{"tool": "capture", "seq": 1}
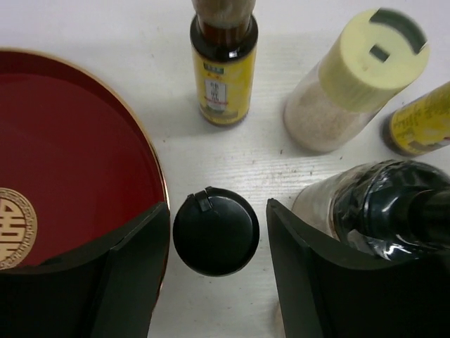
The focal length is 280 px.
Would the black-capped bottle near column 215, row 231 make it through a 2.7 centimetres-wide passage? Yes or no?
No

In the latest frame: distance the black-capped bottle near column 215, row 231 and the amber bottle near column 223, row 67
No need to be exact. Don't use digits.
Nine centimetres

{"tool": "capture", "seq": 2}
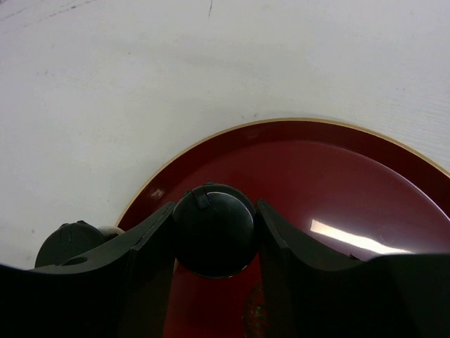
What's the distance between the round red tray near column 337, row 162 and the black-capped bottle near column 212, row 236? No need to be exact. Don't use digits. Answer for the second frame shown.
Fifteen centimetres

